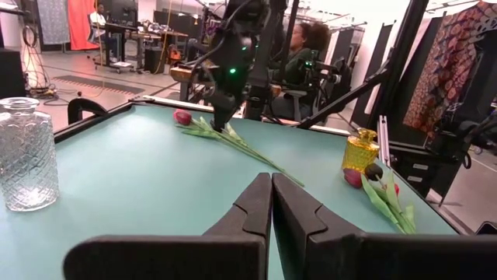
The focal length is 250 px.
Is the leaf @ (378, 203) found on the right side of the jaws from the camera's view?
yes

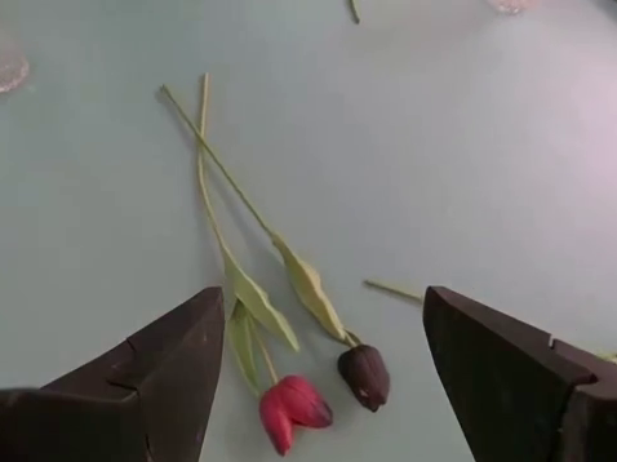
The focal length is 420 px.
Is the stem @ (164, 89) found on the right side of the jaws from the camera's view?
no

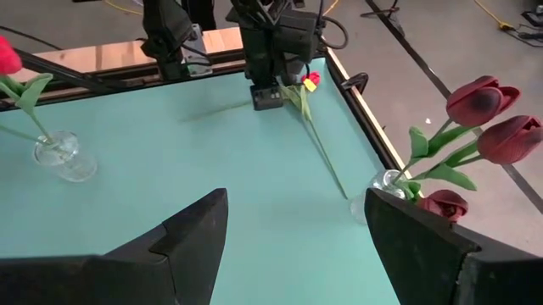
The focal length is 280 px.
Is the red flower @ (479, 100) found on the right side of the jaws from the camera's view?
yes

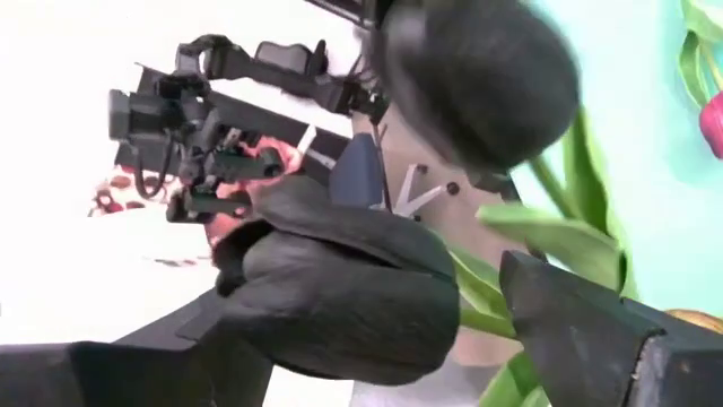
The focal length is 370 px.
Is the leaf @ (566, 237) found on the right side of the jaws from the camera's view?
yes

